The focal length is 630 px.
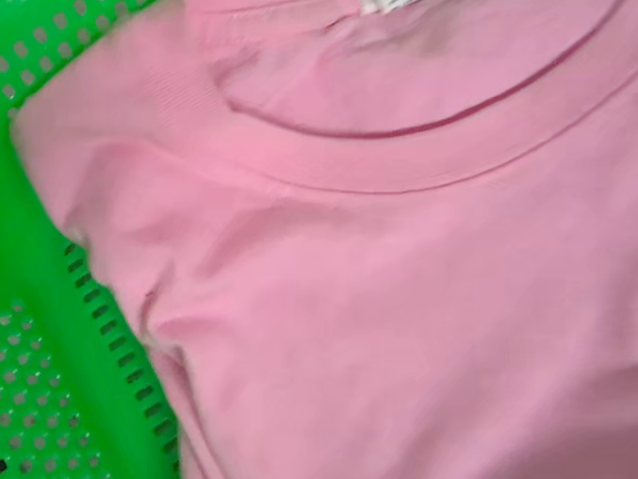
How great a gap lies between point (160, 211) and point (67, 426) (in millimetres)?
77

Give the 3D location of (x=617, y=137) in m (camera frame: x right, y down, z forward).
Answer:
(0.086, -0.031, 0.234)

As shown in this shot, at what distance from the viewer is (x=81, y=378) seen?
0.23 meters

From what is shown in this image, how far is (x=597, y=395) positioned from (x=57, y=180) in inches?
6.82

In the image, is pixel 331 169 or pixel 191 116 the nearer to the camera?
pixel 191 116

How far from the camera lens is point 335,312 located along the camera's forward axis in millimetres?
221

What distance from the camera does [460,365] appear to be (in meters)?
0.23

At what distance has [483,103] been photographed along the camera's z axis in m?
0.23

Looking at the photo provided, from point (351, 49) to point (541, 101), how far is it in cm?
6.0

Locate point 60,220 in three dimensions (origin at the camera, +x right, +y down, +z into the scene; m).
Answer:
(-0.083, -0.005, 0.195)

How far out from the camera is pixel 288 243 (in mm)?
218

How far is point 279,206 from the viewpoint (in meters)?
0.22

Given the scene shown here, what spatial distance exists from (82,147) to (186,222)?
0.04 meters

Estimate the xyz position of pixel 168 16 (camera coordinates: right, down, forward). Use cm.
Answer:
(-4.4, -6.3, 18.4)

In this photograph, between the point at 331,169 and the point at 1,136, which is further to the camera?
the point at 331,169

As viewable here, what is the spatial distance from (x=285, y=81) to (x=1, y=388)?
0.440 ft

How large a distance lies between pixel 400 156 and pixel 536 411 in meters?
0.08

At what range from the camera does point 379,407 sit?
22.3cm

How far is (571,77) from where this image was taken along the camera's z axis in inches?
9.25

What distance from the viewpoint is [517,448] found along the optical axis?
22.8cm
